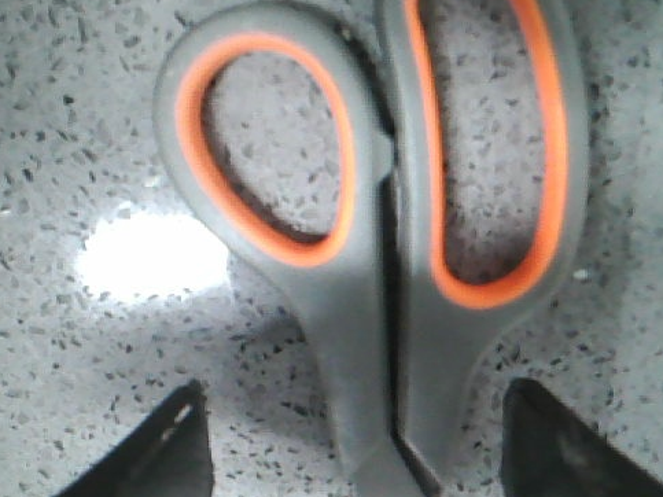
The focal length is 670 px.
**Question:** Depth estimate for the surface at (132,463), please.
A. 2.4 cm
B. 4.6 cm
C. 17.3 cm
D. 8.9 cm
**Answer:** D

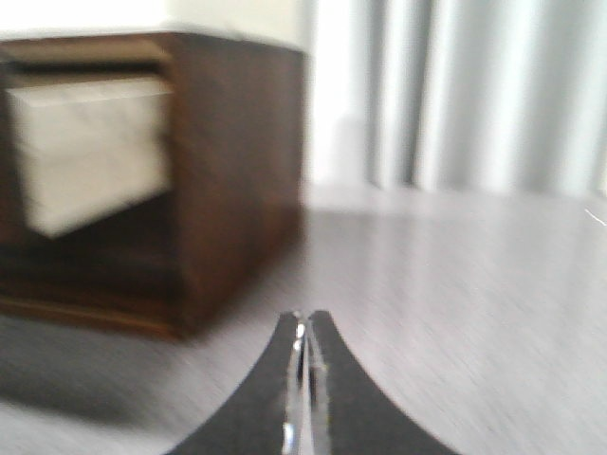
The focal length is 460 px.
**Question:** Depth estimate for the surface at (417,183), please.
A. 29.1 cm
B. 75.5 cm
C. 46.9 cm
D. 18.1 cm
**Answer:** B

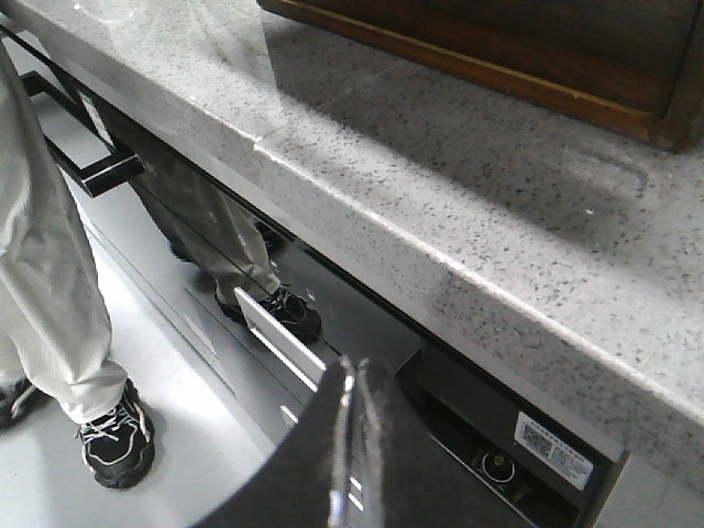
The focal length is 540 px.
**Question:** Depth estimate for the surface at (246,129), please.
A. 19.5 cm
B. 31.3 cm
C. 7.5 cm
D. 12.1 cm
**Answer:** B

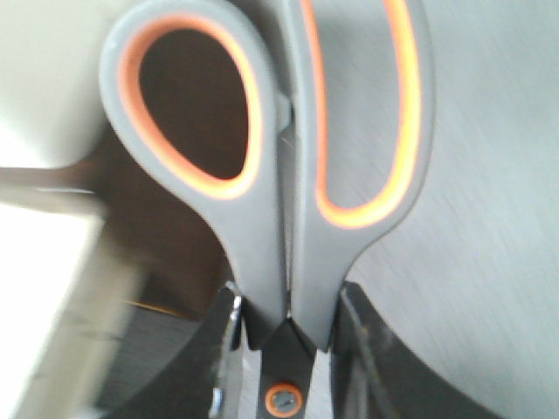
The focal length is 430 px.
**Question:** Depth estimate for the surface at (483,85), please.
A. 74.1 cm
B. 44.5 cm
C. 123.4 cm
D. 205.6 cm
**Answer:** B

